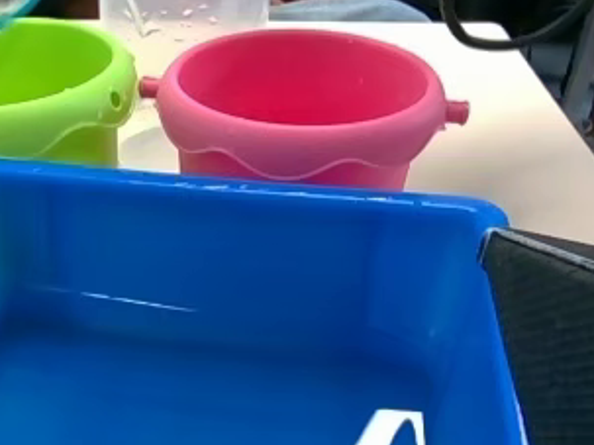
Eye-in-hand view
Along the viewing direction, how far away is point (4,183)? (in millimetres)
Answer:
~262 mm
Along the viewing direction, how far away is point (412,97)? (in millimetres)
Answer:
~325 mm
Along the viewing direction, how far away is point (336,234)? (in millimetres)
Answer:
~259 mm
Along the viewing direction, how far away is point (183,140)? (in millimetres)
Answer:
~292 mm
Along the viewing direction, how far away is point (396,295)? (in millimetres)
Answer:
~264 mm
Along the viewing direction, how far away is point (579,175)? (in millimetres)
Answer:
~450 mm
